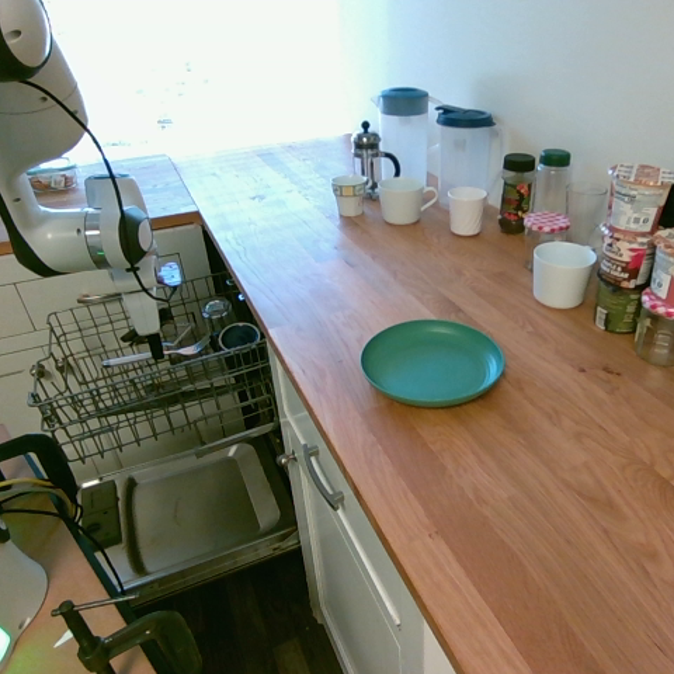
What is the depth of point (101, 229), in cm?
80.7
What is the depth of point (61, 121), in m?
0.640
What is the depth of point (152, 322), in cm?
92.9
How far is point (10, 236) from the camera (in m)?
0.777
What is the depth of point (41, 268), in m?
0.814
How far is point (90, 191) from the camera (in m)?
0.862
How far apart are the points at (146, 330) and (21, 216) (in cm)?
25.2
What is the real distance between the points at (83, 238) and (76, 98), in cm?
22.5
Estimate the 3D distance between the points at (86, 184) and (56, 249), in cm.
13.2
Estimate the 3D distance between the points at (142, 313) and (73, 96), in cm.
37.4
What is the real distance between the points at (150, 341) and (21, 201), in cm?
35.1
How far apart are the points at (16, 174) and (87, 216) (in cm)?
12.2
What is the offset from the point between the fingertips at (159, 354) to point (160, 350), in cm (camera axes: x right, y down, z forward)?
0.9, -0.9, -1.4
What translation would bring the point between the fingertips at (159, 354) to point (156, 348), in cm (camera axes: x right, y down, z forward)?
0.4, -1.2, -2.0
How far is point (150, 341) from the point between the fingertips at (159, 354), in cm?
4.3
